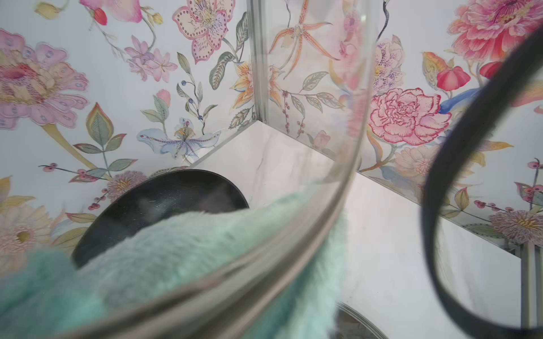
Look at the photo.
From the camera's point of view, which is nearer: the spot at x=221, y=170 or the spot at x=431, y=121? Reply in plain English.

Of the spot at x=221, y=170 and the spot at x=431, y=121, nearest the camera position is the spot at x=431, y=121.

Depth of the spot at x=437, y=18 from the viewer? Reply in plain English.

As far as I can tell, the spot at x=437, y=18 is 12.3 inches from the camera.

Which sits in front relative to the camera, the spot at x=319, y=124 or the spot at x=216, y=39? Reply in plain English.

Out of the spot at x=319, y=124 and the spot at x=216, y=39, closest to the camera is the spot at x=216, y=39.

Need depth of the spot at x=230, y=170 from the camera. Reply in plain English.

The camera's distance to the spot at x=230, y=170 comes out to 21.5 inches.

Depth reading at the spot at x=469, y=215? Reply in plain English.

Seen from the camera, the spot at x=469, y=215 lies at a depth of 17.3 inches.

